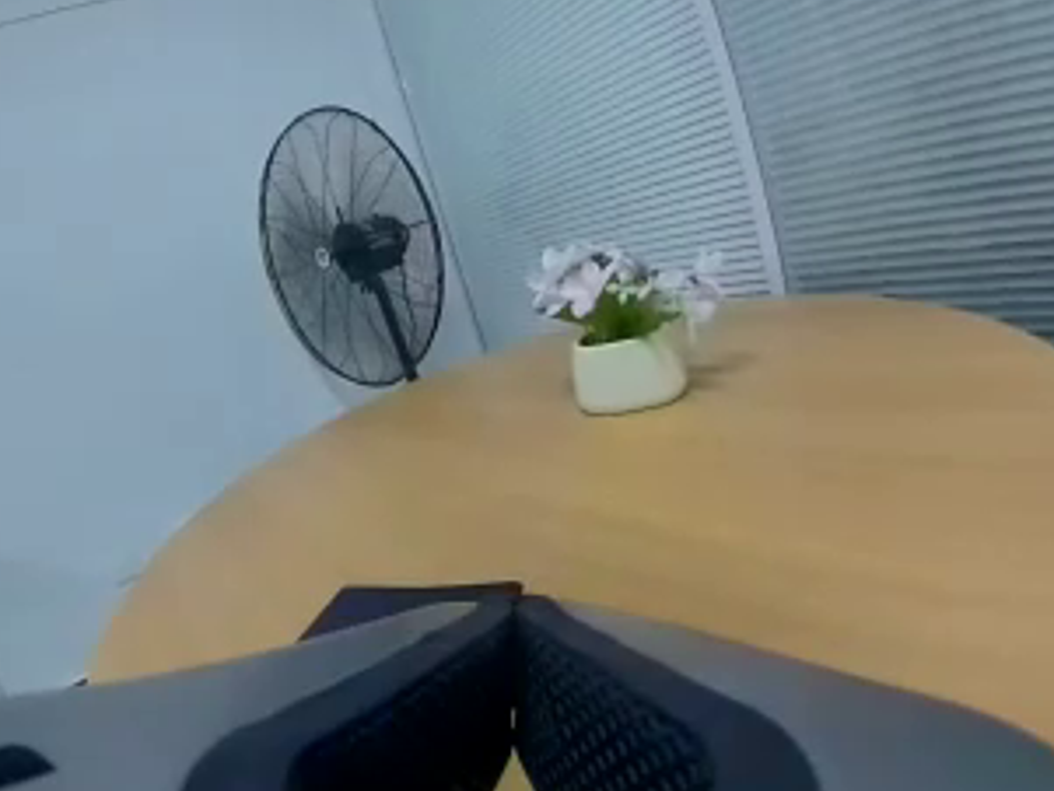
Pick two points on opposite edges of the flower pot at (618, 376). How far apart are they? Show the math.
True size ≈ 11.5 cm
Edge pixels: (577, 382), (684, 364)
Size in the image = √((684 - 577)² + (382 - 364)²) = 109 px
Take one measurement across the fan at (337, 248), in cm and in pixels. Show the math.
True size ≈ 47.2 cm
Edge pixels: (268, 260), (437, 232)
Size in the image = √((437 - 268)² + (260 - 232)²) = 171 px
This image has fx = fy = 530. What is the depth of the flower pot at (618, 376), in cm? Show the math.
Depth = focal length · true size / size in the image = 530 · 11.5 / 109 = 55.9 cm
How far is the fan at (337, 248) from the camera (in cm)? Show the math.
Depth = focal length · true size / size in the image = 530 · 47.2 / 171 = 146.3 cm
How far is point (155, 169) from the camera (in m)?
1.407
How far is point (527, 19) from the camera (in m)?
1.129
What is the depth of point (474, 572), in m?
0.357
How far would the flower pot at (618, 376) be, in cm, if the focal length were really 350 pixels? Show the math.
Depth = focal length · true size / size in the image = 350 · 11.5 / 109 = 36.9 cm
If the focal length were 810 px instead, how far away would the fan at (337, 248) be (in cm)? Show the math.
Depth = focal length · true size / size in the image = 810 · 47.2 / 171 = 223.6 cm
